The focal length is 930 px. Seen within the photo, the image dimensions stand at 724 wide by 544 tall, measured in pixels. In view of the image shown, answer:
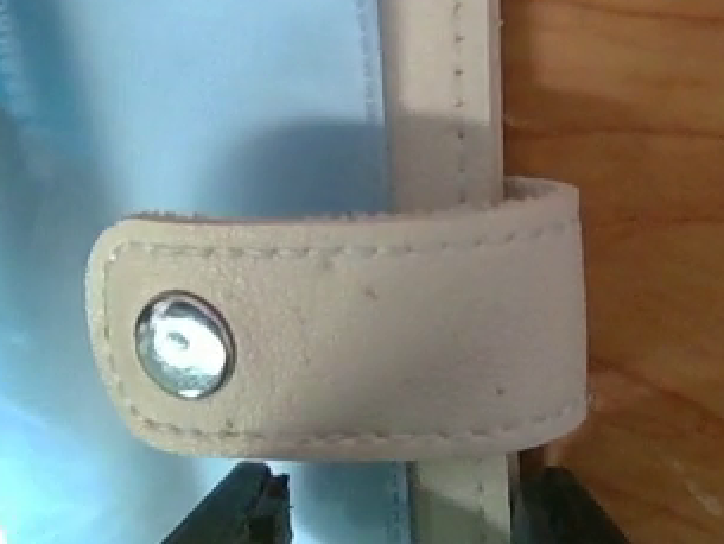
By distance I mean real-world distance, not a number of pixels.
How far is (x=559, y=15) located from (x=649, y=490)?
4.7cm

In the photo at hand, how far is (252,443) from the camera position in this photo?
0.282 ft

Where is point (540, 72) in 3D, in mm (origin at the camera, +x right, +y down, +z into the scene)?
(17, -19, 86)

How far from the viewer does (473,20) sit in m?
0.084

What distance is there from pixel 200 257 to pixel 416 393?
0.072 feet

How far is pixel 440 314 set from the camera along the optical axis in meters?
0.078

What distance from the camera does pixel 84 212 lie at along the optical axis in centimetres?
10.4

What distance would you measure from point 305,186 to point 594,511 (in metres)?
0.041

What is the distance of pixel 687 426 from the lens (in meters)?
0.090

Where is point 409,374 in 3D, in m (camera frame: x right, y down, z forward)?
(0.004, 0.009, 0.080)

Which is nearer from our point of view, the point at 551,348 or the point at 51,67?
the point at 551,348

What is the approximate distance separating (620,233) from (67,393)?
0.066 m

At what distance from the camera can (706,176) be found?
0.271ft

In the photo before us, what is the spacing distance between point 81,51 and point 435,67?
3.9 cm

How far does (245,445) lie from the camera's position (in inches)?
3.39

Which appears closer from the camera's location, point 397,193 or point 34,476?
point 397,193

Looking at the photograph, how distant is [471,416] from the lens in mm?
81

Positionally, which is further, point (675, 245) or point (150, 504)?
point (150, 504)

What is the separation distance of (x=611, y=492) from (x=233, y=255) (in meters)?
0.045

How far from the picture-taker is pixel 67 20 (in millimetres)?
99

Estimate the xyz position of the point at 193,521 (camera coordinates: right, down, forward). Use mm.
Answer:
(-14, 21, 80)
